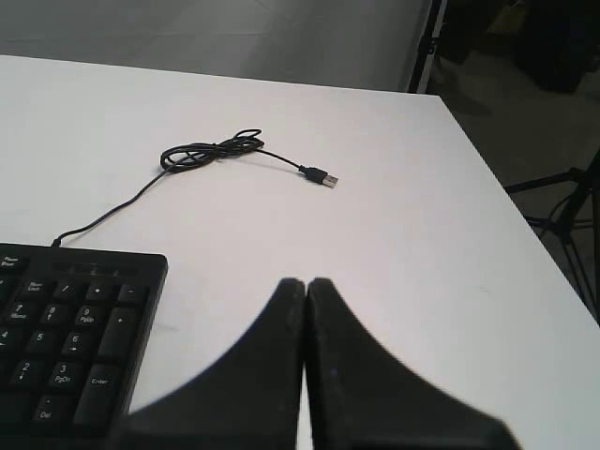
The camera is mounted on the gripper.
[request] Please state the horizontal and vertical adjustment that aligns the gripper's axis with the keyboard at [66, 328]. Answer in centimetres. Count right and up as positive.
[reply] (-13.3, -8.4)
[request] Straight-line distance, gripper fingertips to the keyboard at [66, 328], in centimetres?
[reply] 20.1
